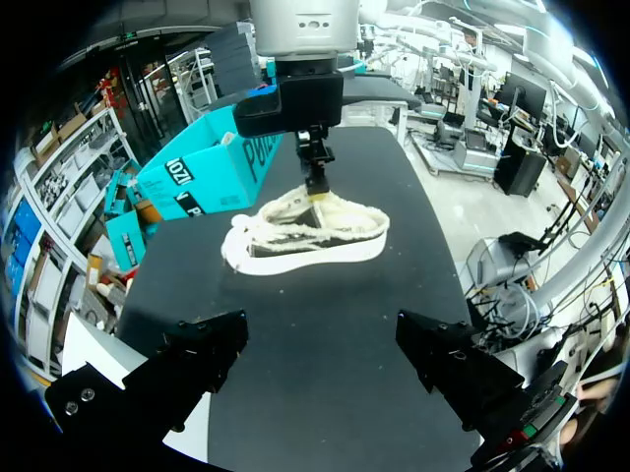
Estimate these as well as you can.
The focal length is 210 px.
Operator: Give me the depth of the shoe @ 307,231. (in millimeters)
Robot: 244 millimeters
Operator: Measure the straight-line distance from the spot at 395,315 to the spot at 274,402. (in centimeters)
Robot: 20 centimeters
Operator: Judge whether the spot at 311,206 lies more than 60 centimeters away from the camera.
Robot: no
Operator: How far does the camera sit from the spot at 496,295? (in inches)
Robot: 28 inches
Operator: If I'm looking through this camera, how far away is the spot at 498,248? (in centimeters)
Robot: 76 centimeters
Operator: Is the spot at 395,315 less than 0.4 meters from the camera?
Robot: yes
